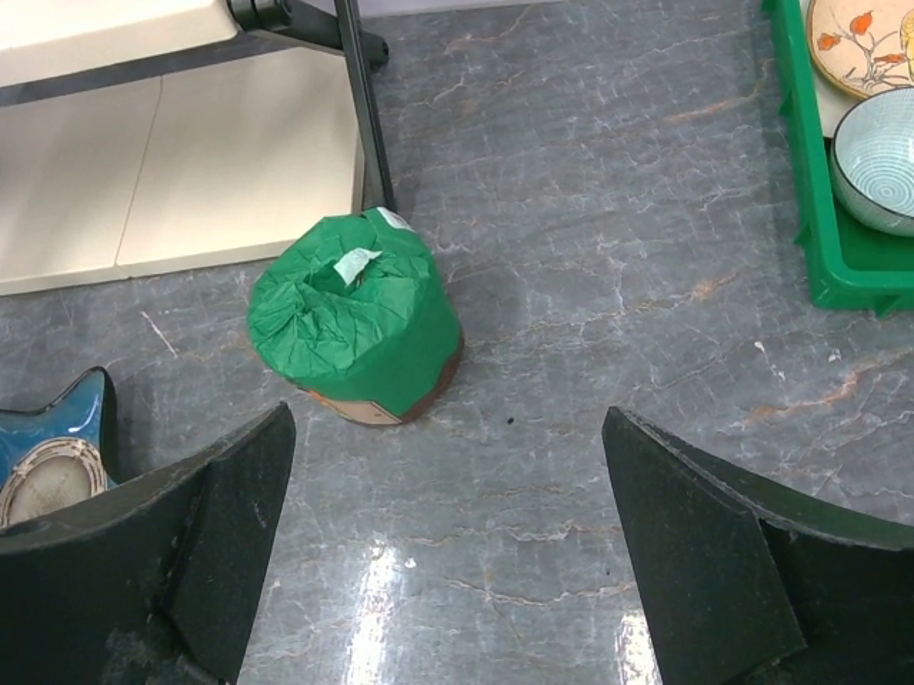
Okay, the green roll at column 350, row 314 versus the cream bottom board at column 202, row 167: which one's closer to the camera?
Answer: the green roll
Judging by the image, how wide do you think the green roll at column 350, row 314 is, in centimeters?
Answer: ~14.4 centimeters
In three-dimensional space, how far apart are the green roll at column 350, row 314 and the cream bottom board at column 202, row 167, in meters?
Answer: ~0.323 meters
